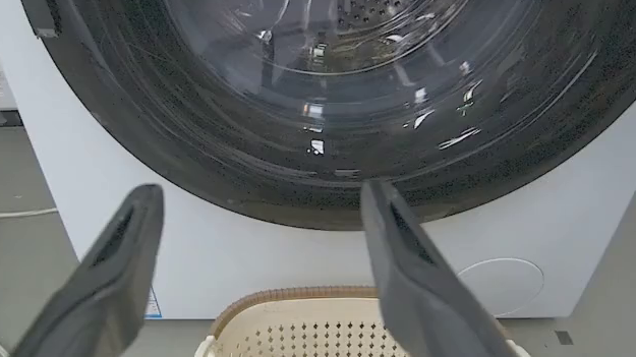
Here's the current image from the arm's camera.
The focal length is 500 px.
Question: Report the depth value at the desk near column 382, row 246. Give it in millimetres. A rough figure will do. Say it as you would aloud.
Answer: No desk in view

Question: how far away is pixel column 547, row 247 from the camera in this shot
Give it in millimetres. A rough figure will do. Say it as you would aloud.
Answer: Five hundred seventy-five millimetres

